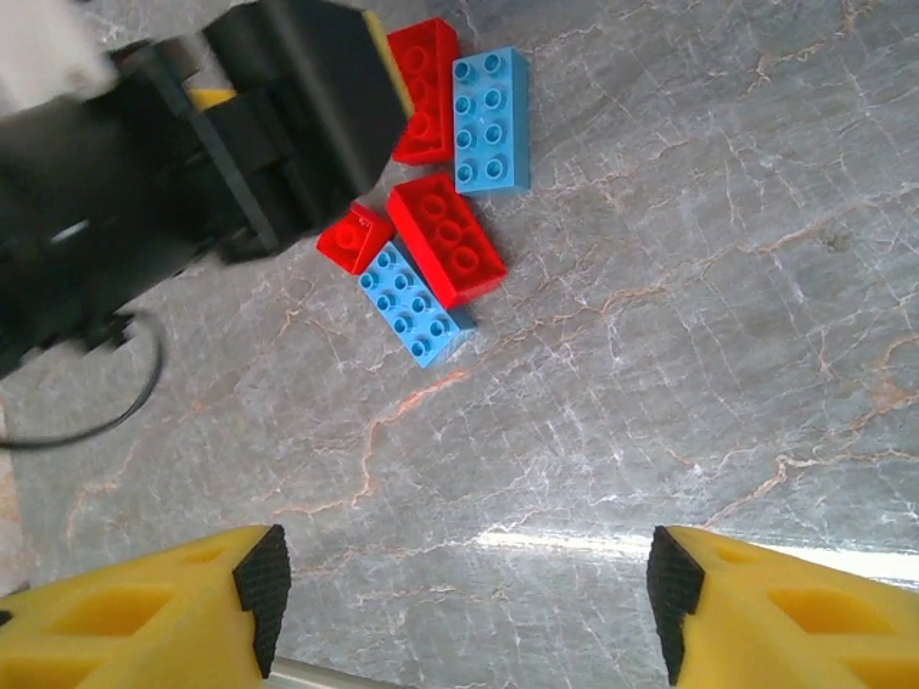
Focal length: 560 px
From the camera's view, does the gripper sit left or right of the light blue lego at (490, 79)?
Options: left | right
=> left
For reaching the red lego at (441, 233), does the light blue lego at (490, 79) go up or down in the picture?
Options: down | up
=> down
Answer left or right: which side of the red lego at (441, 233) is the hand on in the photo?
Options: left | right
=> right
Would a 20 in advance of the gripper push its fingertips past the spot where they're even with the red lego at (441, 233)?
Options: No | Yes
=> Yes
